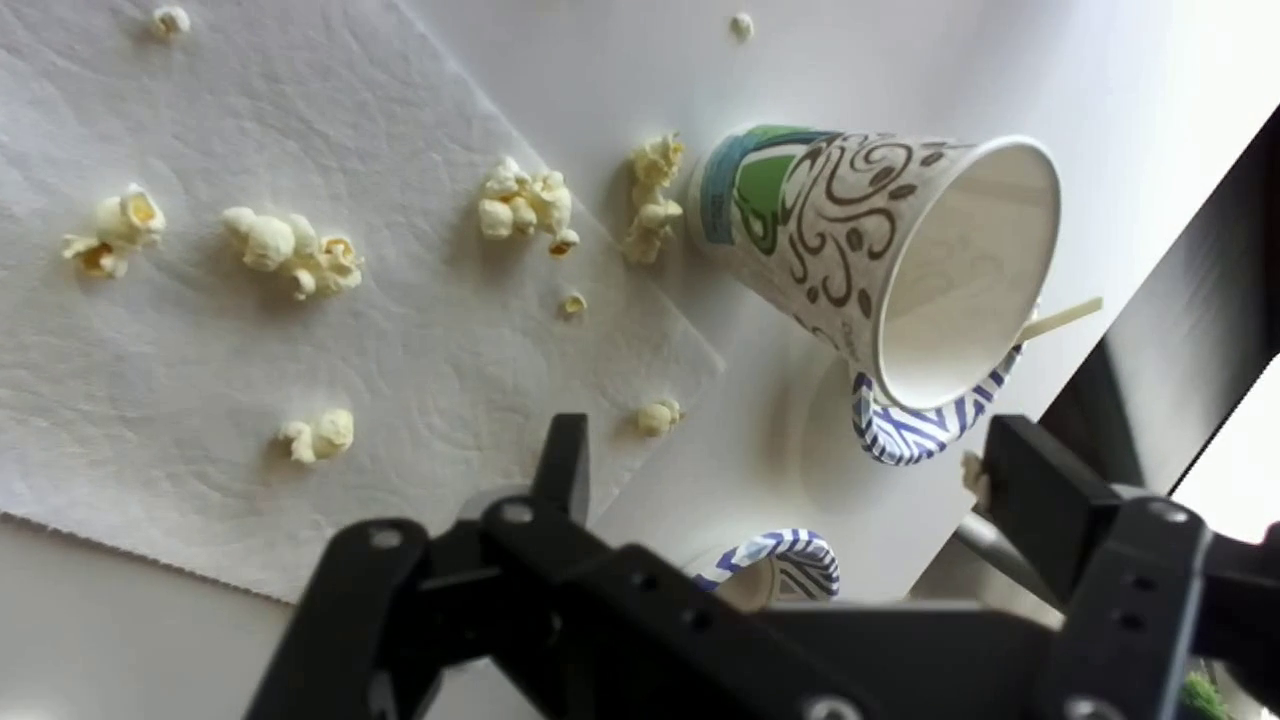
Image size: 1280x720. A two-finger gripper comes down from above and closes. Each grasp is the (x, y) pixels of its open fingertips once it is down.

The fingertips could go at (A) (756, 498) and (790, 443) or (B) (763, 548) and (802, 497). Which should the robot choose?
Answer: B

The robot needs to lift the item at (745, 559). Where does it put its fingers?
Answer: [[678, 573], [795, 484]]

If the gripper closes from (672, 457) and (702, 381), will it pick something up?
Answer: No

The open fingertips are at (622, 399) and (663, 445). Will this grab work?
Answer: Yes

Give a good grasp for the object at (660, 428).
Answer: [[635, 460], [671, 367]]

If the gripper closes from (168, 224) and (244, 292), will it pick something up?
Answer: No

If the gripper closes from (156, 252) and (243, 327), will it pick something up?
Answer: No

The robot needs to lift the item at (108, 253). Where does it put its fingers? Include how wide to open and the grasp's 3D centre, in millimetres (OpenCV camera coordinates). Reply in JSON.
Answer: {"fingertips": [[49, 187], [181, 262]], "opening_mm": 33, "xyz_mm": [-136, -35, 191]}

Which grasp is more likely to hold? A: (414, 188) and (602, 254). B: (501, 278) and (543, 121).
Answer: B

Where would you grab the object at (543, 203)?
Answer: [[514, 122], [538, 290]]

